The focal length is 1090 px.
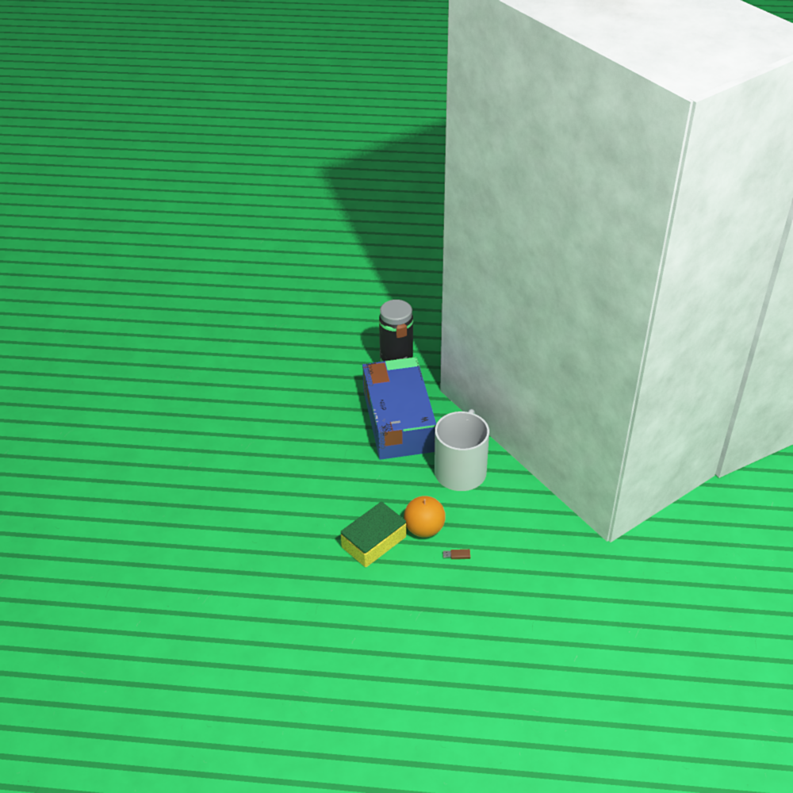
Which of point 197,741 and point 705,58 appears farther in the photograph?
point 197,741

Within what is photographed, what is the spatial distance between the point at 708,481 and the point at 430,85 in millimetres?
1429

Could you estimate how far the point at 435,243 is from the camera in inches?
90.66

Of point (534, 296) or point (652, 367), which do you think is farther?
point (534, 296)

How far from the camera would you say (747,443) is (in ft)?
5.855

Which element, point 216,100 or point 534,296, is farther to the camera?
point 216,100

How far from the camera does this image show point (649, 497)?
1710mm

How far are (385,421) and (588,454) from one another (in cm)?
35.3

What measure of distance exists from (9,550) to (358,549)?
553mm

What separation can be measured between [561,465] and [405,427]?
26.4 cm

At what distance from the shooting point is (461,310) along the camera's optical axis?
5.882ft

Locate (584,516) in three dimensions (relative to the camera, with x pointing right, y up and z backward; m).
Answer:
(0.299, -0.192, -1.746)

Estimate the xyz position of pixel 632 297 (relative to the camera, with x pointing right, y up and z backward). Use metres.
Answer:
(0.306, 0.128, -1.418)

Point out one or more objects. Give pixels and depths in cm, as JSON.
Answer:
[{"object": "box", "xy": [399, 408], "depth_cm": 184.7}, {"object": "sponge", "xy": [373, 534], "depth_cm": 168.6}]

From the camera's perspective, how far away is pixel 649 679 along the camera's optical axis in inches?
60.66

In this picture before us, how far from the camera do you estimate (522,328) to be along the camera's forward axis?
1665 millimetres

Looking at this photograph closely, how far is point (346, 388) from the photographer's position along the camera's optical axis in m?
1.981

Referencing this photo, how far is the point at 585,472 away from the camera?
1.687 meters
